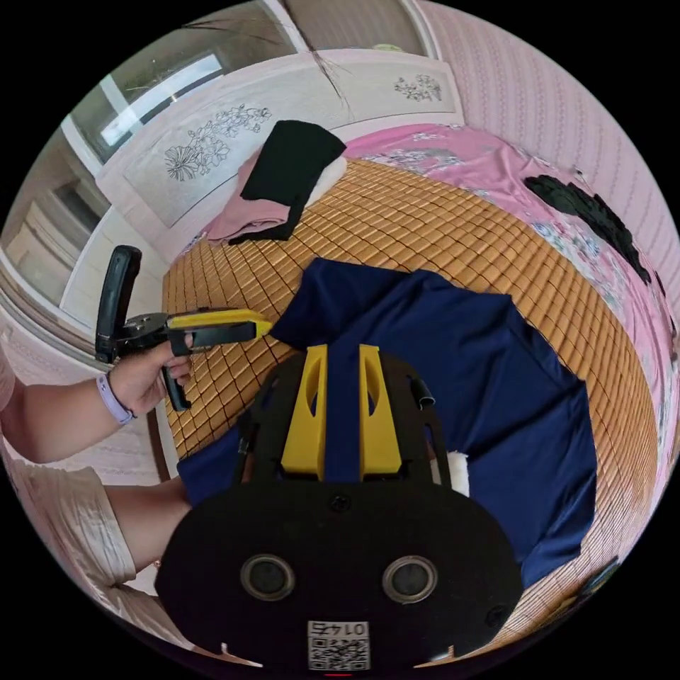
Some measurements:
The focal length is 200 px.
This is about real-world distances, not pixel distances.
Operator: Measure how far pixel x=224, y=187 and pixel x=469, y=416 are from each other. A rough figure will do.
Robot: 98 cm.
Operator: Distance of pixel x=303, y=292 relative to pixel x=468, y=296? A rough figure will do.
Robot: 26 cm.
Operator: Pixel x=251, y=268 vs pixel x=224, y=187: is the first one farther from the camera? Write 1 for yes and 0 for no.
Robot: 0
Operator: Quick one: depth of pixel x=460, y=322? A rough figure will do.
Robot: 23 cm.
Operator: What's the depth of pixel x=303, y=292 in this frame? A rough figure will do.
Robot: 32 cm.
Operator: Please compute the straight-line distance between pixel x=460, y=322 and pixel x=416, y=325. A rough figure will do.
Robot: 6 cm.
